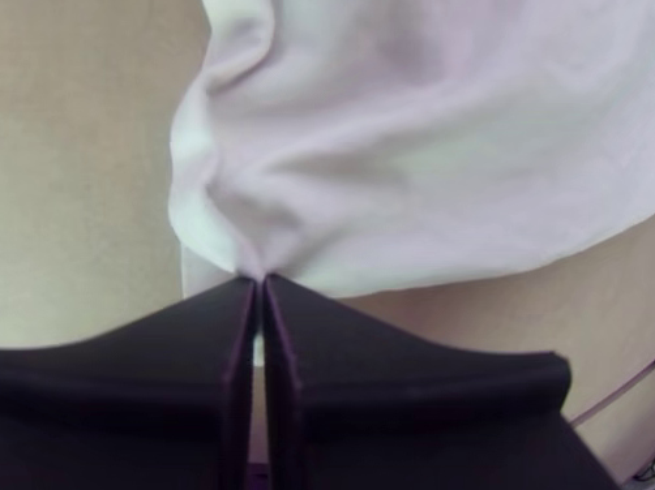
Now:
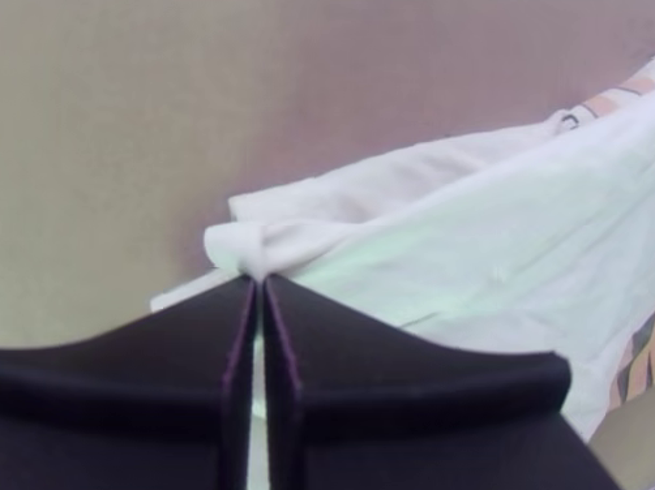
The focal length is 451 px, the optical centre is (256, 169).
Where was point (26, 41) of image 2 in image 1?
out of view
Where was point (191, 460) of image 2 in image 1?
on the gripper
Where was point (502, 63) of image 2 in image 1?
out of view
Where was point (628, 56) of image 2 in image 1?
out of view
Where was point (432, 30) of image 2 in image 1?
out of view
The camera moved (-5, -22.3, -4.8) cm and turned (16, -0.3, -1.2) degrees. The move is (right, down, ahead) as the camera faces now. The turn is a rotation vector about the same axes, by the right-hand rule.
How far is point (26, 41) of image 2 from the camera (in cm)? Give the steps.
In image 1: out of view, so can't triangulate
Estimated depth ≈ 14.8 cm
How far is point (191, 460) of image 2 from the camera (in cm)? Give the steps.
In image 1: it moves with the camera, so can't triangulate
Estimated depth ≈ 3.8 cm
